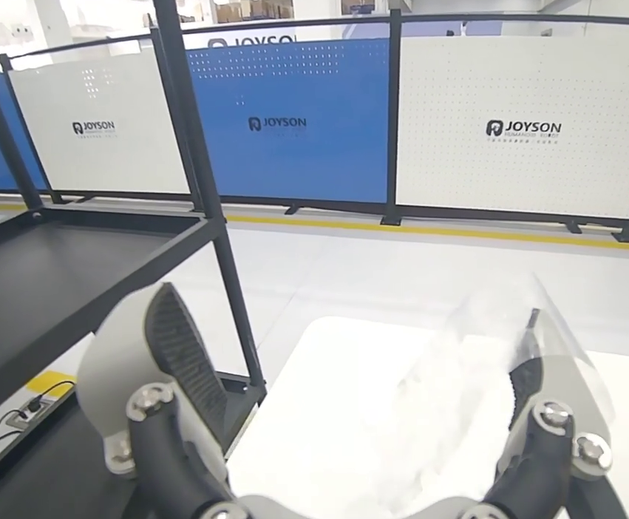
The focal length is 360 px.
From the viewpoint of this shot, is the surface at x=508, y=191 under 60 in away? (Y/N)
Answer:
N
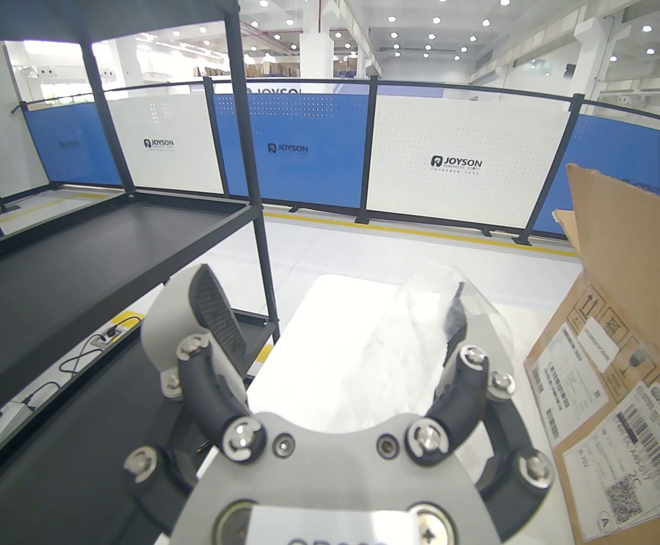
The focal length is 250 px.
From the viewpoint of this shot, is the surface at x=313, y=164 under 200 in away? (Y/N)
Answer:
Y
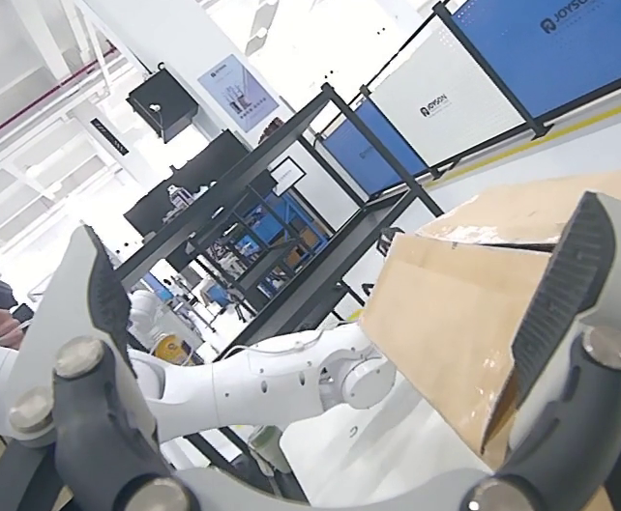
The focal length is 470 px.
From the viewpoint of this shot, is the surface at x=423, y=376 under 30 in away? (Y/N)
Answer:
Y
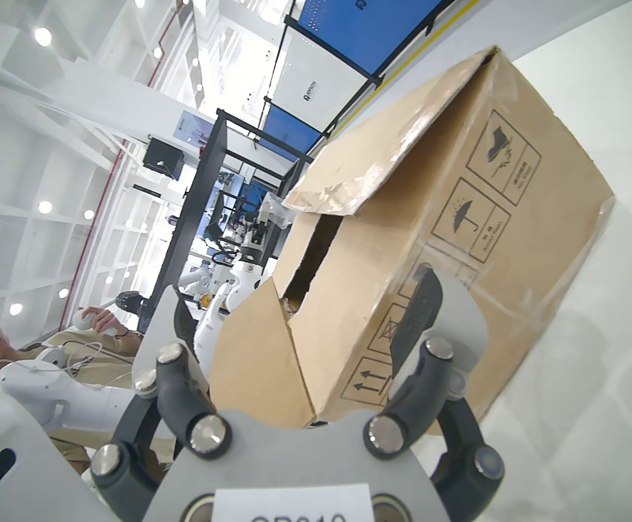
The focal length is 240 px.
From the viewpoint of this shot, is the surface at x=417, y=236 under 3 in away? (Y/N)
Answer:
N
